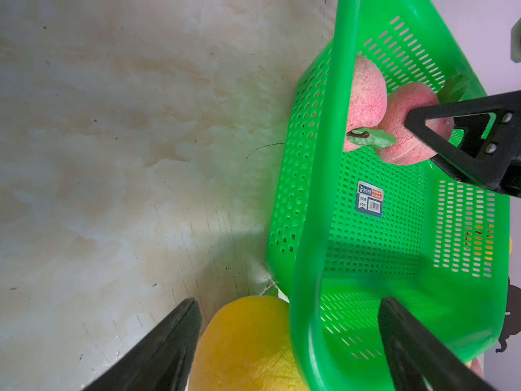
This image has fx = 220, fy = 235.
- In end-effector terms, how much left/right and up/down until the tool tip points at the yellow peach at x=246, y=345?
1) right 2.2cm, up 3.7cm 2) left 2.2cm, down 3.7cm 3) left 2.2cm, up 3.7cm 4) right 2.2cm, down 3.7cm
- 2)
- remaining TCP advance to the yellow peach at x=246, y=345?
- 0.8cm.
